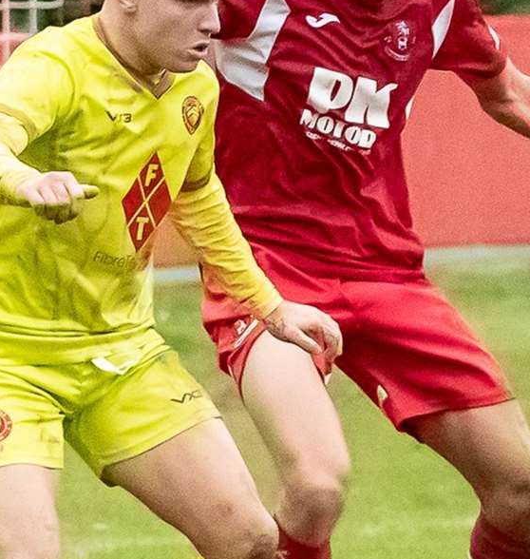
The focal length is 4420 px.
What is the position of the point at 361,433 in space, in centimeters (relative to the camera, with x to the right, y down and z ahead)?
(44, 71, 2021)

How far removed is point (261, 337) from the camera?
1032 cm

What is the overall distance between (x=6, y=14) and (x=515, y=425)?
40.5 feet

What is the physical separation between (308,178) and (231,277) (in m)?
1.08

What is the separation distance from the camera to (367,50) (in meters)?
10.7

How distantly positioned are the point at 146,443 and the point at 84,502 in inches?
314

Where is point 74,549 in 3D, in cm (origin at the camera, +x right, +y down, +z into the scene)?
(-67, 95, 1552)

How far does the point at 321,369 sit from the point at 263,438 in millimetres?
386

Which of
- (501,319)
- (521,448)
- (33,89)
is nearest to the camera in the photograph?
(33,89)

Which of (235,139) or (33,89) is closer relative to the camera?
(33,89)

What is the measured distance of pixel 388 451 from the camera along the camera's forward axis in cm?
1938

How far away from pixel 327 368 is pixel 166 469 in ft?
4.13

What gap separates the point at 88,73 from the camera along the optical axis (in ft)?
29.8

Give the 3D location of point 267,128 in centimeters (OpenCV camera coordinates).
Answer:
(1, -36, 1069)

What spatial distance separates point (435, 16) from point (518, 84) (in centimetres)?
62

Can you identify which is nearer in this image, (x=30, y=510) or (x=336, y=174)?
(x=30, y=510)

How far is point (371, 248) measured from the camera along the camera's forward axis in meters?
10.8

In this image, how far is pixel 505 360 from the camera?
82.6 feet

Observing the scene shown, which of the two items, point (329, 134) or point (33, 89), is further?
point (329, 134)

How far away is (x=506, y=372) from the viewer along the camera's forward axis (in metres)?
23.9

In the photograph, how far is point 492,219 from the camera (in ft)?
111

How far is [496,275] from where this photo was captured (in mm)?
33680

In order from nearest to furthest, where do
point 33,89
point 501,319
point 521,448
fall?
point 33,89 < point 521,448 < point 501,319
